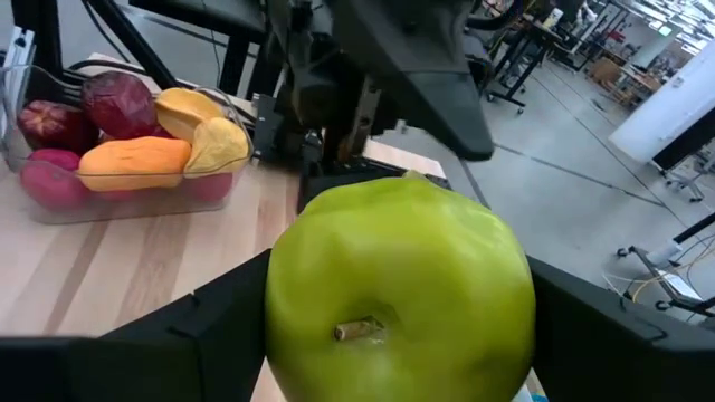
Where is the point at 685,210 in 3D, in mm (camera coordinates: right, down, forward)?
(4397, 101, 4831)

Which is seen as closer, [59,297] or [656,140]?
[59,297]

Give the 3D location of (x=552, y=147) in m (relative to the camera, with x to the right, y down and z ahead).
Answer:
(2.383, -0.676, 4.430)

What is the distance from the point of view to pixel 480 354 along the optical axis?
7.6 cm

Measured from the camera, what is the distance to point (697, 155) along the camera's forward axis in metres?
5.613

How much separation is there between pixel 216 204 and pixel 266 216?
3.04 inches

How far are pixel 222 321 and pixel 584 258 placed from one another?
3301 mm

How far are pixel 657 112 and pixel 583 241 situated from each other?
381.5 centimetres

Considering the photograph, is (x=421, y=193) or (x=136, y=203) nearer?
(x=421, y=193)

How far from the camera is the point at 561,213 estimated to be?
3.211m

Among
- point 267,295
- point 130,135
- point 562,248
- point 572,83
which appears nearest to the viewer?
point 267,295

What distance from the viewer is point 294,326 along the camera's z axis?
0.080m

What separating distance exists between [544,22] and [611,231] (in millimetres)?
2528

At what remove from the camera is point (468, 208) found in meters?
0.091

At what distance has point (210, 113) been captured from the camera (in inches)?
19.80

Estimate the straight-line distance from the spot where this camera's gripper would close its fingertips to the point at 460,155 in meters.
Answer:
0.042

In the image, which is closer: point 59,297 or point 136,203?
point 59,297

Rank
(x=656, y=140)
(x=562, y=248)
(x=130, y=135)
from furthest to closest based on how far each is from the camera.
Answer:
(x=656, y=140) → (x=562, y=248) → (x=130, y=135)

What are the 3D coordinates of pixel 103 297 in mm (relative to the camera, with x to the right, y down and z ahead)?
(-272, 101, 384)

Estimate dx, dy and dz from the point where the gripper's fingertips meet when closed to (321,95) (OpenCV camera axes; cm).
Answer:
(-3.0, -7.3, 7.6)

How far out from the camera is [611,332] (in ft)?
0.210

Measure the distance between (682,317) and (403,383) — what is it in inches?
147.86

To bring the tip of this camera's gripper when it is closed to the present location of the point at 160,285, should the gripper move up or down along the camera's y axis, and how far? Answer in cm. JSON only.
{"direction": "down", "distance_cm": 7.7}

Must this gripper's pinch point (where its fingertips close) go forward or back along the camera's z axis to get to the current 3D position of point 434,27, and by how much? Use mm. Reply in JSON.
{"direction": "forward", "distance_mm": 32}

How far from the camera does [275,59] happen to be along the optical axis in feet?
0.889

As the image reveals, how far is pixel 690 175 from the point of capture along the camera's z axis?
18.658 feet

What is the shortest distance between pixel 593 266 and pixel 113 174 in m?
3.214
